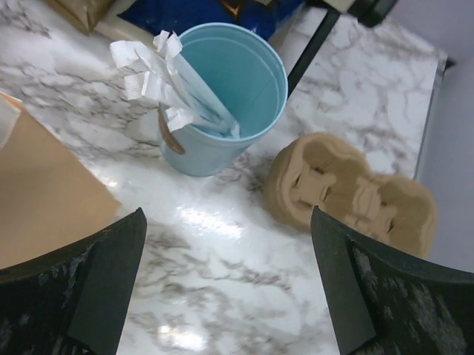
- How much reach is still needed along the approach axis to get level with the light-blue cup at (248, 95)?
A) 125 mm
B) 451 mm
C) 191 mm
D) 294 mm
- C)
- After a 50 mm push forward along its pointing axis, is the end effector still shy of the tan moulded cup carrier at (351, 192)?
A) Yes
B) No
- A)
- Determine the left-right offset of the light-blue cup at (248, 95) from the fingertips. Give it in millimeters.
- Right by 18 mm
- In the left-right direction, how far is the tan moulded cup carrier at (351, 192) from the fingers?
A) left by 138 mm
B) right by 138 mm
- B)
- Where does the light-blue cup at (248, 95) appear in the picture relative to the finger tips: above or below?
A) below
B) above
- B)
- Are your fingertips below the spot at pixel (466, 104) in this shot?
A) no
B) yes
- B)
